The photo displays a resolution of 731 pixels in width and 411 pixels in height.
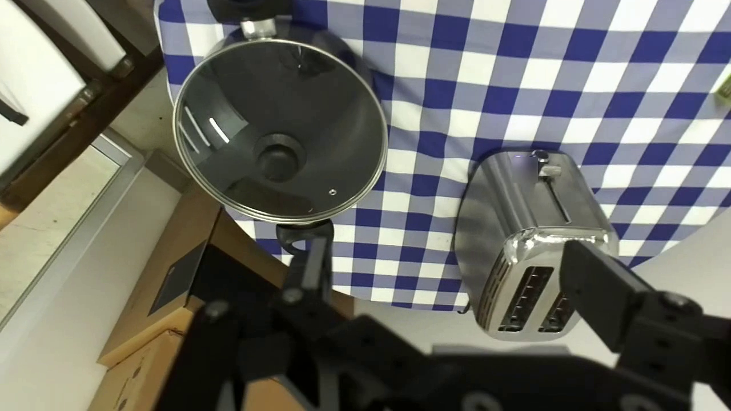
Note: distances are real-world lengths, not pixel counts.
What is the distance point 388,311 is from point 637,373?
38.95 inches

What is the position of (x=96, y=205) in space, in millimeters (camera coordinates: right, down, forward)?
(-792, -6, 1227)

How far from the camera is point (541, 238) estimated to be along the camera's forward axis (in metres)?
0.496

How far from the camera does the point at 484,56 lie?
524 millimetres

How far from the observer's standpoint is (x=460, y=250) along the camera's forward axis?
0.687 metres

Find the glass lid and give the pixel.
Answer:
[291, 117]

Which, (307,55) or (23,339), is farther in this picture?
(23,339)

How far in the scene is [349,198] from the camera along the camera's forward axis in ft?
1.776

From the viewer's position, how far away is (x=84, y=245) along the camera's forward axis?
1092mm

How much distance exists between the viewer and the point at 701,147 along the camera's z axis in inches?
23.96

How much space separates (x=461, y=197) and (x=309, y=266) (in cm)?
56.0

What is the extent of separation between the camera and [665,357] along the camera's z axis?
87 mm

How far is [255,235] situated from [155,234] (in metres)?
0.709

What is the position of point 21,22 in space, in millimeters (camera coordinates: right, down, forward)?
(-539, -288, 654)

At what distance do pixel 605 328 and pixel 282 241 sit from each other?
1.638ft

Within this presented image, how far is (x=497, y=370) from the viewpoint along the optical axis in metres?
0.091

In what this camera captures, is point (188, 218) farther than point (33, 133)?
Yes
